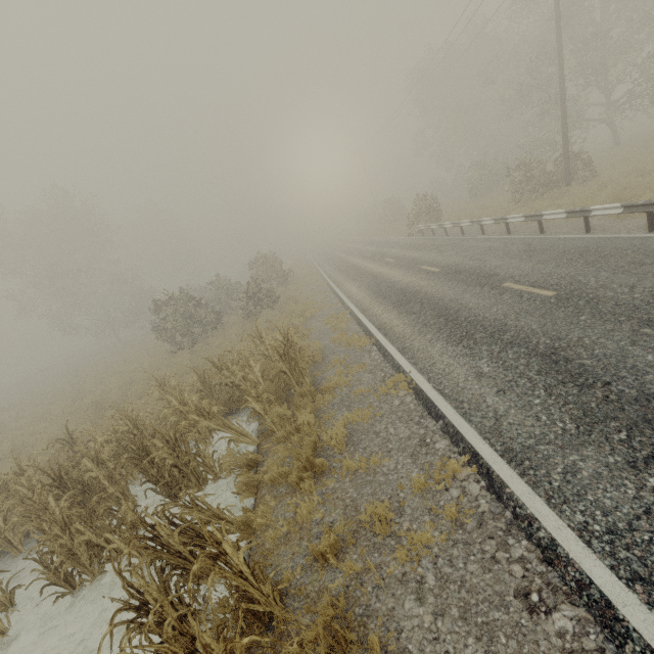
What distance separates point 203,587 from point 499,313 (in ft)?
25.0

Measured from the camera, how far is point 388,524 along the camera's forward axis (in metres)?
3.91

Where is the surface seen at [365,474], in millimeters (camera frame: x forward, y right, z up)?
(5027, 589, -2270)

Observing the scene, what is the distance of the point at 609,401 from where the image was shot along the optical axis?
4160mm

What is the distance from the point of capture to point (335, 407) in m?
7.18

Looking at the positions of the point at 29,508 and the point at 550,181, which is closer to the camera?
the point at 29,508

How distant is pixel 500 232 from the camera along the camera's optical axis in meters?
15.8

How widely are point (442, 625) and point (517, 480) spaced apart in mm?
1687

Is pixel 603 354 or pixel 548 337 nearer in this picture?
pixel 603 354

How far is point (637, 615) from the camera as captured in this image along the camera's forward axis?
2.44 metres

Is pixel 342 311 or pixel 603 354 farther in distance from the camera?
pixel 342 311

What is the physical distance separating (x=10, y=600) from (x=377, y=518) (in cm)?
700

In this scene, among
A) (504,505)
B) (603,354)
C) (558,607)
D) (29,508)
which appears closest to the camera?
(558,607)

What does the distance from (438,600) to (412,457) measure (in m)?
1.93

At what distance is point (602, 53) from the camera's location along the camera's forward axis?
21750mm

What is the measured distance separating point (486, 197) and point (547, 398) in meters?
28.0

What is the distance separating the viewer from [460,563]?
133 inches

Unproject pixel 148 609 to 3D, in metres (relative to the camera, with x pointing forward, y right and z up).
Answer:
(3.64, -1.99, -3.15)

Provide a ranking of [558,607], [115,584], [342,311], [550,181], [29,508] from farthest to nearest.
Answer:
[550,181] > [342,311] > [29,508] > [115,584] > [558,607]

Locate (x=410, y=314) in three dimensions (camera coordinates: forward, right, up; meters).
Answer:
(9.89, 2.52, 0.39)
